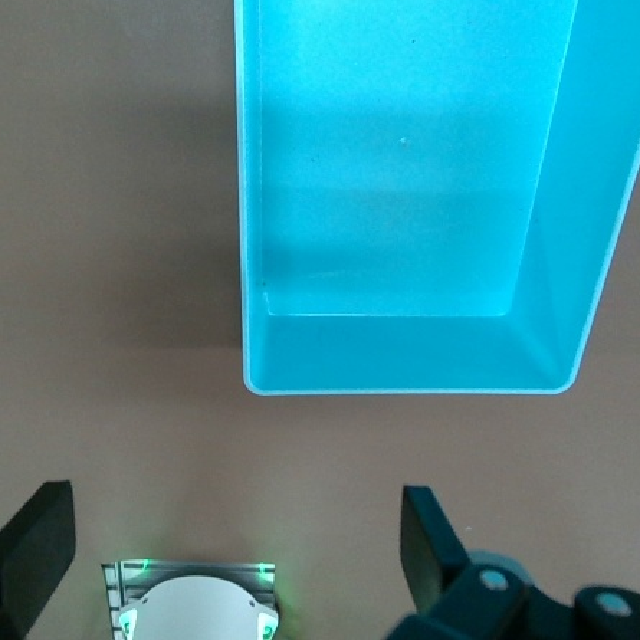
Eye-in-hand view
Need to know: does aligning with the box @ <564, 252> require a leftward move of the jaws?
no
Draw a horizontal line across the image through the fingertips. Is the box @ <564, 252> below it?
no
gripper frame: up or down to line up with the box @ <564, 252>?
up
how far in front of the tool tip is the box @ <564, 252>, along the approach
9.5 in
